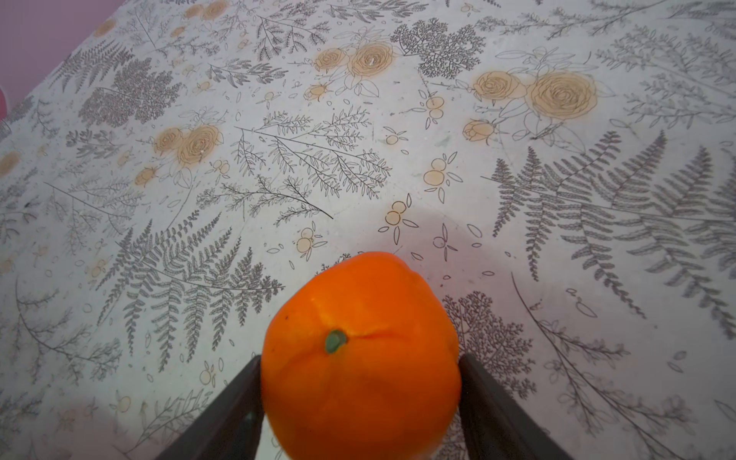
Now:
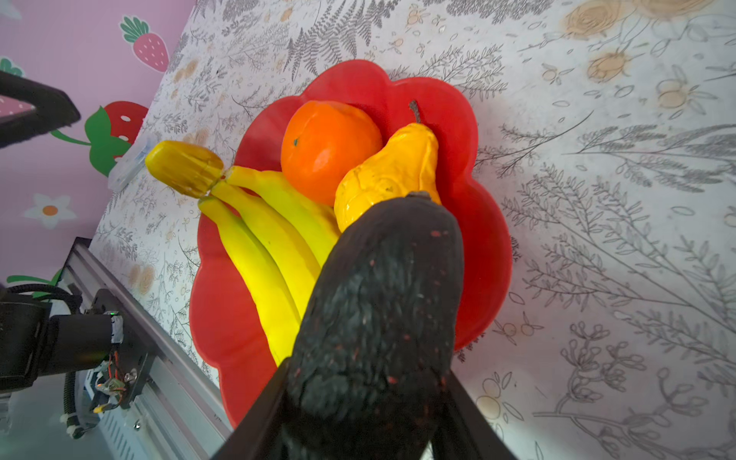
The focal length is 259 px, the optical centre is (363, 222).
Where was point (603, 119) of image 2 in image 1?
out of view
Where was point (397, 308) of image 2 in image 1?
moved
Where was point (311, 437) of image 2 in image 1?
moved
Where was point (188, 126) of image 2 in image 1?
out of view
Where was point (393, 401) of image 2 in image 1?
moved
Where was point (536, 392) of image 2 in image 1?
out of view
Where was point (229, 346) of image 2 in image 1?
out of view
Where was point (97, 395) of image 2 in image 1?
out of view
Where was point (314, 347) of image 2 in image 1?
moved
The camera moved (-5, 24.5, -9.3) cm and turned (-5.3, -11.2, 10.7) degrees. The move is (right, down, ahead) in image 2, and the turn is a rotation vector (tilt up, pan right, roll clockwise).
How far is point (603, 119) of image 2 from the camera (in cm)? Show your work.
In image 1: out of view, so can't triangulate
Estimated depth ≈ 15.8 cm
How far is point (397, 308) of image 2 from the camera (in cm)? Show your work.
In image 1: it moved, so can't triangulate
Estimated depth ≈ 7.0 cm
